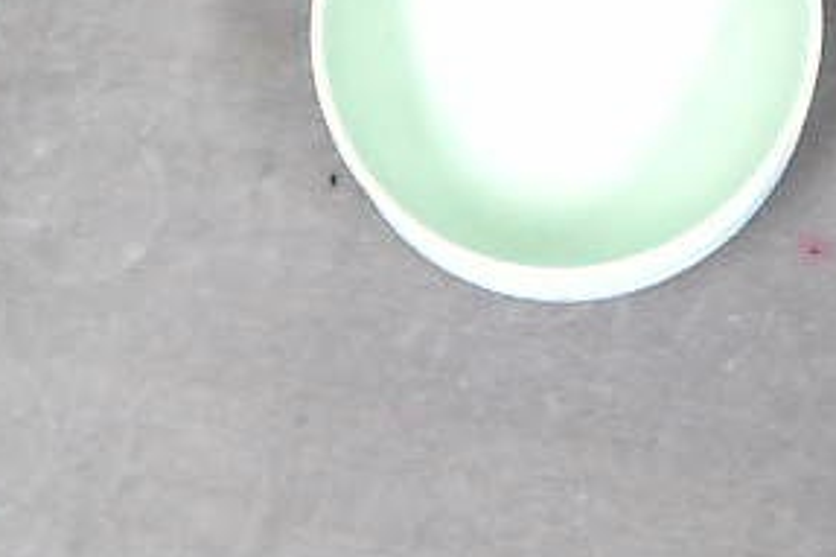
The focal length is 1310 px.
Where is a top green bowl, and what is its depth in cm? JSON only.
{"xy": [569, 33], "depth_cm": 43.1}
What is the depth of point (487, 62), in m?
0.44
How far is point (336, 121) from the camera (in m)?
0.36
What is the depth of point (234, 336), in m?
0.45
